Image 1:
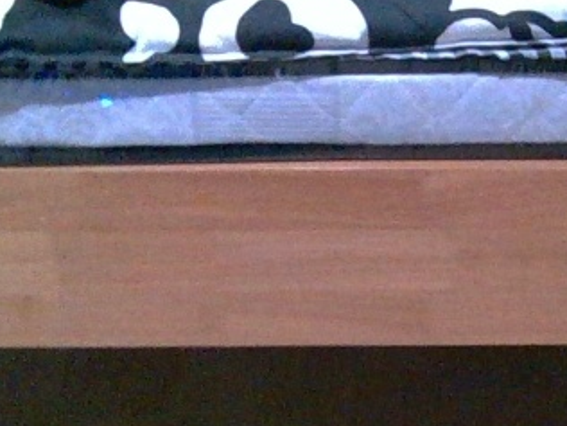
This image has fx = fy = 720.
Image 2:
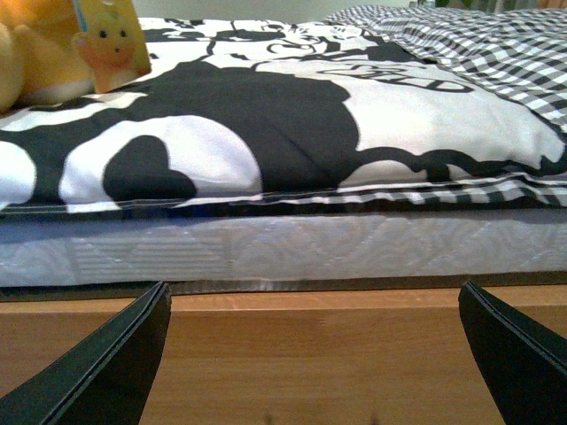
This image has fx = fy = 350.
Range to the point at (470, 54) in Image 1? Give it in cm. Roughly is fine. 55
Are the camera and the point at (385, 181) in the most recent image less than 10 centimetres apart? no
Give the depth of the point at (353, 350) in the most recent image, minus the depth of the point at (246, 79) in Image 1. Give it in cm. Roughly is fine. -30
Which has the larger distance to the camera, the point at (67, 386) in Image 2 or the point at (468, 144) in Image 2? point at (468, 144) in Image 2
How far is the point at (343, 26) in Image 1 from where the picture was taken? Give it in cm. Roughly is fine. 56
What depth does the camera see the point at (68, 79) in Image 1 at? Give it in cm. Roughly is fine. 58
